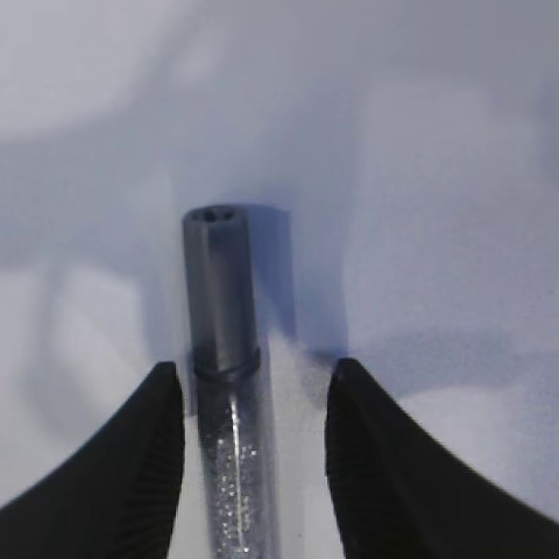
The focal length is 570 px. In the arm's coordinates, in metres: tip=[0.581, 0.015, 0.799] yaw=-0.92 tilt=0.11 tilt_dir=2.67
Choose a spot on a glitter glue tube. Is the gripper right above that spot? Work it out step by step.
Glitter glue tube: pixel (228, 397)
Where the gripper would land: (252, 377)
Offset right in the picture ≈ -0.003 m
Offset up in the picture ≈ 0.006 m, ignoring height (the point only appears below the landing spot because of the viewpoint)
Picture right, in the arm's axes = (cos(yaw), sin(yaw)) = (cos(-0.92), sin(-0.92)) = (0.606, -0.796)
Picture up, in the arm's axes = (-sin(yaw), cos(yaw)) = (0.796, 0.606)
Move = offset right × picture right + offset up × picture up = -0.003 × (0.606, -0.796) + 0.006 × (0.796, 0.606) = (0.003, 0.006) m
Goal = tip + move = (0.581, 0.015) + (0.003, 0.006) = (0.584, 0.021) m
Length of the move = √(0.003² + 0.006²) = 0.007 m
Lined up (within 0.02 m)? 0.007 < 0.02, so yes
